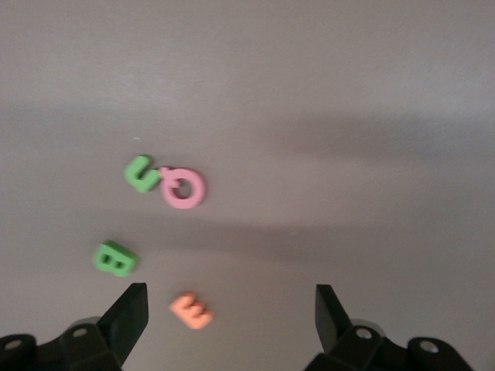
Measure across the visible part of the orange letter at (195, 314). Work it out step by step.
Actual span ≈ 3.6 cm
Edge pixels: (177, 296), (206, 325)
Span in pixels = sqrt((206 - 177)^2 + (325 - 296)^2) = 41 px
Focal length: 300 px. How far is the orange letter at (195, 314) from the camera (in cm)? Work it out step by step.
Distance = focal length * actual span / span in pixels = 300 * 3.6 / 41 = 26.3 cm
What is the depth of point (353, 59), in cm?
21.0
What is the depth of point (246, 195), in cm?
24.0
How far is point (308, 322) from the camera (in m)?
0.265
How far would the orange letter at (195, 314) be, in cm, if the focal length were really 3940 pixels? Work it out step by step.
Distance = focal length * actual span / span in pixels = 3940 * 3.6 / 41 = 346.0 cm
